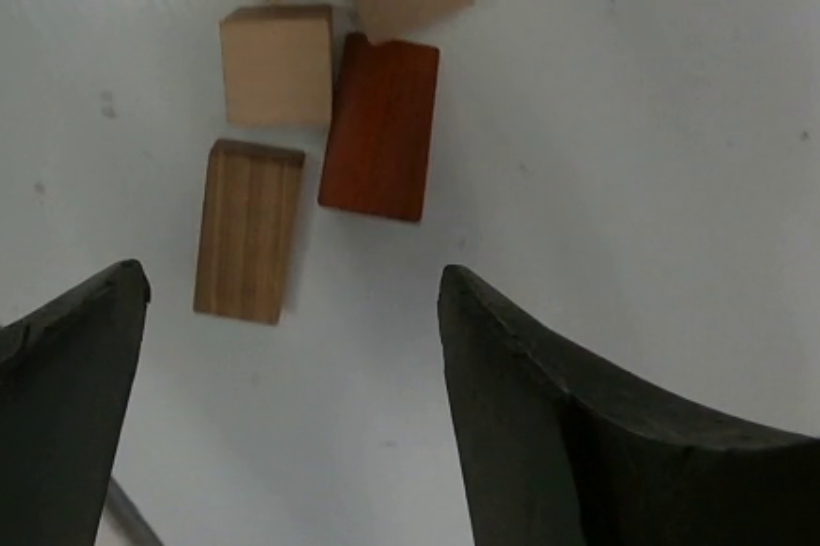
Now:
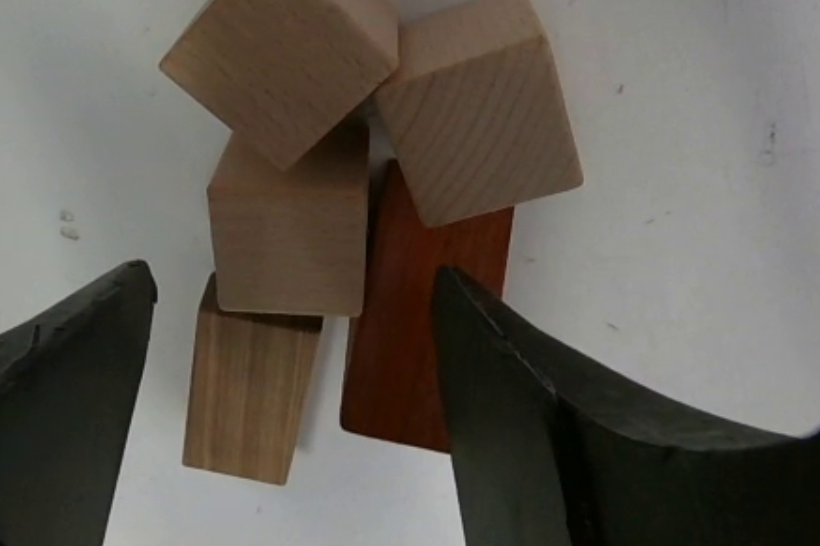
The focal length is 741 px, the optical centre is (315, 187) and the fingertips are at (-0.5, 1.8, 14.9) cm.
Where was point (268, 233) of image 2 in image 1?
[262, 57]
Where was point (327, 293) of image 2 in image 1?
[306, 103]
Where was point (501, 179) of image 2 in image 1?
[420, 0]
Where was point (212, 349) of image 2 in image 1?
[219, 192]
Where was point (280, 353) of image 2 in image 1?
[271, 189]
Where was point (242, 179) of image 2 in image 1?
[244, 19]
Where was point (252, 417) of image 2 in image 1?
[250, 256]
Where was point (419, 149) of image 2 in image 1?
out of view
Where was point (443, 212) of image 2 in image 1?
[383, 31]
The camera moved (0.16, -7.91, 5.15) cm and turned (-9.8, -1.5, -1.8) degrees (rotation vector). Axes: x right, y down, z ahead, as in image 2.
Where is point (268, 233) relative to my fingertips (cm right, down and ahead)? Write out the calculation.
Match in image 1: (262, 57)
Lens distortion: small
Corrected for the turn = (262, 57) rotated by (9.8, 1.5, 1.8) degrees = (286, -80)
Parallax in y = -80 − 233 = -313 px
Pixels from centre = -80 − 187 = -267 px
Depth = (focal length × move down − pixels from centre × move ahead) / parallax = (741 × (-7.91) − (-267) × 5.15) / (-313) = (-5861.31 − (-1375.05)) / (-313) = -4486.26 / (-313) = 14.3 cm
Right of the camera = (x − centre x) × depth / focal length = (268 − 315) × 14.3 / 741 = -0.9 cm
Down from the camera = (y − centre y) × depth / focal length = (233 − 187) × 14.3 / 741 = 0.9 cm
Offset = (right, down, depth) − fingertips = (-0.9, 0.9, 14.3) − (-0.5, 1.8, 14.9) = (-0.4, -0.9, -0.6) cm
Between the fingers? maybe
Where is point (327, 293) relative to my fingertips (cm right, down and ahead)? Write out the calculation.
Match in image 1: (306, 103)
Lens distortion: small
Corrected for the turn = (306, 103) rotated by (9.8, 1.5, 1.8) degrees = (330, -29)
Parallax in y = -29 − 293 = -322 px
Pixels from centre = -29 − 187 = -216 px
Depth = (focal length × move down − pixels from centre × move ahead) / parallax = (741 × (-7.91) − (-216) × 5.15) / (-322) = (-5861.31 − (-1112.4)) / (-322) = -4748.91 / (-322) = 14.7 cm
Right of the camera = (x − centre x) × depth / focal length = (327 − 315) × 14.7 / 741 = 0.2 cm
Down from the camera = (y − centre y) × depth / focal length = (293 − 187) × 14.7 / 741 = 2.1 cm
Offset = (right, down, depth) − fingertips = (0.2, 2.1, 14.7) − (-0.5, 1.8, 14.9) = (0.7, 0.3, -0.2) cm
Between the fingers? yes
